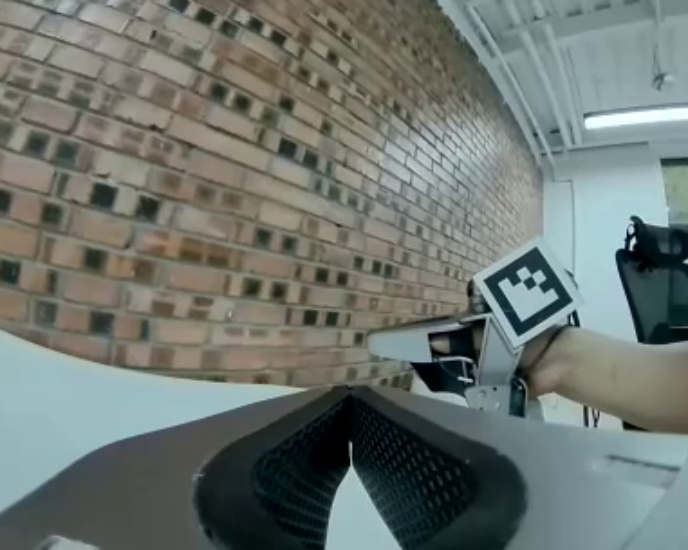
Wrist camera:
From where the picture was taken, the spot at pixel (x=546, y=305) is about 0.18 m away.
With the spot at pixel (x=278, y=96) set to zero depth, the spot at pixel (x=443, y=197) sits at 0.53 m.
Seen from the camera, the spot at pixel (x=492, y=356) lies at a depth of 0.19 m.
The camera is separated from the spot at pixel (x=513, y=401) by 0.20 m.
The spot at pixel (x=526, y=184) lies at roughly 2.13 m from the camera.
